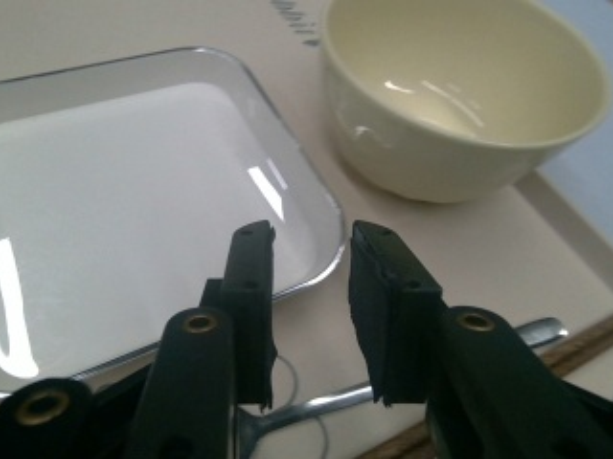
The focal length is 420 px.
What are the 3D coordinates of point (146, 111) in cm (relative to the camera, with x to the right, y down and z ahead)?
(-8.5, -6.3, 21.4)

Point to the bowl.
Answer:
(462,94)

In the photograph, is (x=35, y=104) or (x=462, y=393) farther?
(x=35, y=104)

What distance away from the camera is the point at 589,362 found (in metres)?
0.18

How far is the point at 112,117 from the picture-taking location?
0.21 meters

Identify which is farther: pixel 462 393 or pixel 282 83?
pixel 282 83

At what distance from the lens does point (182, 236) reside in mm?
179

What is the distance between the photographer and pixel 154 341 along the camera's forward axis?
0.15m

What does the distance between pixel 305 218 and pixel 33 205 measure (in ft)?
0.40

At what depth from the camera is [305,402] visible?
0.500 feet

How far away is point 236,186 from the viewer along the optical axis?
0.652ft

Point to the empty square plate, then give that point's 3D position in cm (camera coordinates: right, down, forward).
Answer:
[108,192], at (-9.1, -1.7, 18.5)

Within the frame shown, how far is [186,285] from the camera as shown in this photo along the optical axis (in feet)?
0.55

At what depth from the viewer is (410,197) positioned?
19.7cm

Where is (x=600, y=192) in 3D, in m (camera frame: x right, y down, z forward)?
(0.162, -0.021, 0.242)

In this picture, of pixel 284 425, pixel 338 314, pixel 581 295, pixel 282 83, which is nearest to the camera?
pixel 284 425

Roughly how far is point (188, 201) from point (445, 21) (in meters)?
0.17

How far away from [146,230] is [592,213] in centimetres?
22.9

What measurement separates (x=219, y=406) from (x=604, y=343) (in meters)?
0.19
